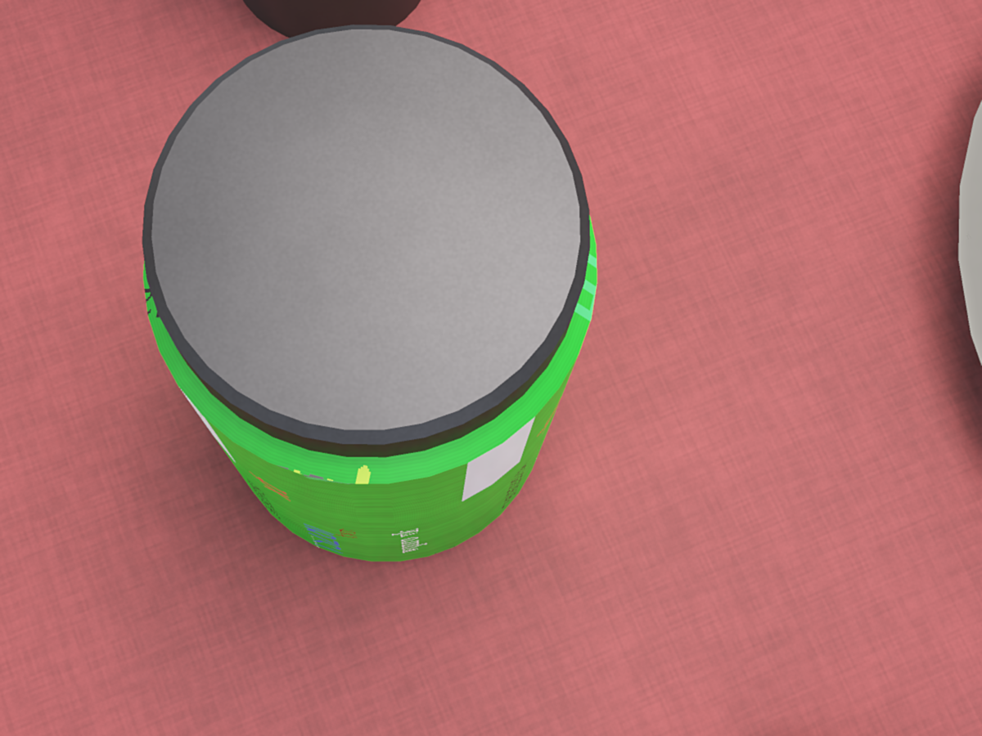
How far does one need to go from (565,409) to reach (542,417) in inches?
4.32

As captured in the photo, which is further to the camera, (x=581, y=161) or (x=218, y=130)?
(x=581, y=161)

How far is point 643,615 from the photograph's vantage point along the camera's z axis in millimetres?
357

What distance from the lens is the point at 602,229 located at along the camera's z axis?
38.4 cm

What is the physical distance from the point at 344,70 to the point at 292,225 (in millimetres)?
30

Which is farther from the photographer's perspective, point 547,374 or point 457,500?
point 457,500

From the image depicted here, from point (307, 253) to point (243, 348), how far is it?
0.064 ft

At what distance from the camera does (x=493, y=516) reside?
34.4 cm

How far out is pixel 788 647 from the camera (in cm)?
35.6

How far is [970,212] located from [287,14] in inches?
7.60

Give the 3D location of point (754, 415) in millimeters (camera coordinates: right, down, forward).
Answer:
(71, 13, 372)

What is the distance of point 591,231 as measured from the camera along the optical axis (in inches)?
10.07

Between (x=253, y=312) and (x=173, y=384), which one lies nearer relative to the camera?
(x=253, y=312)

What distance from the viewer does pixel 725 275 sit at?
1.252ft

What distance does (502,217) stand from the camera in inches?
9.25

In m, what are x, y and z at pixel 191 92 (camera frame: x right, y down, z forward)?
(-0.085, -0.078, 0.389)

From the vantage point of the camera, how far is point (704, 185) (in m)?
0.39
